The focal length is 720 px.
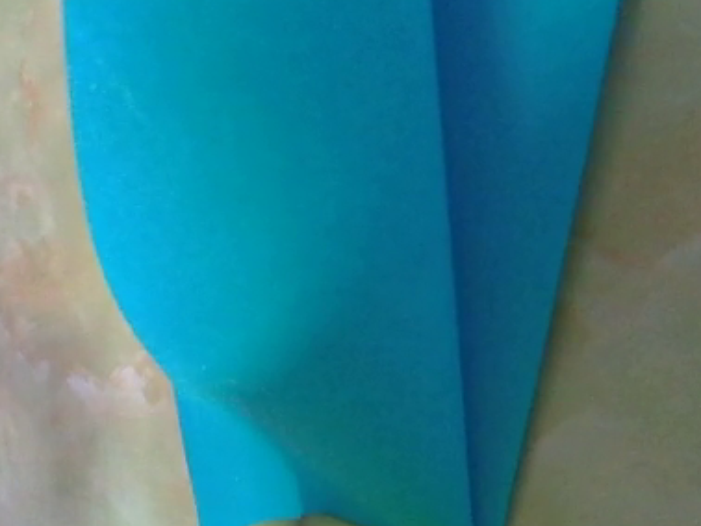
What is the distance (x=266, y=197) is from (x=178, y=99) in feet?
0.038

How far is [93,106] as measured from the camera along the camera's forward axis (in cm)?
6.3

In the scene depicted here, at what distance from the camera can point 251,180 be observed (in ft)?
0.210

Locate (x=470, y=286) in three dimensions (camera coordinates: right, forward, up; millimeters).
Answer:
(11, 68, -2)

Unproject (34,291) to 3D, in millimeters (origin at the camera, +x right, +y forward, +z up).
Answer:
(-69, 152, -6)

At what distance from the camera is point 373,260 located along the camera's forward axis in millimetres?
67

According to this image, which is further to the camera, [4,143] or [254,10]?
[4,143]

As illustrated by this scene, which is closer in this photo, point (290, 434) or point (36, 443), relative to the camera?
point (290, 434)

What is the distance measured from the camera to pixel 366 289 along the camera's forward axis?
6.8cm

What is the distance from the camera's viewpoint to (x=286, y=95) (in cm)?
6.1

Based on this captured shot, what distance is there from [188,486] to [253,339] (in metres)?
0.060

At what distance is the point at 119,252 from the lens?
6.9 centimetres

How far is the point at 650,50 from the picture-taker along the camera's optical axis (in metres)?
0.054

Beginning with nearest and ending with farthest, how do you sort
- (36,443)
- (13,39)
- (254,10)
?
(254,10)
(13,39)
(36,443)

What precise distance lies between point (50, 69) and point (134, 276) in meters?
0.071

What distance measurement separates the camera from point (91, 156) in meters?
0.065
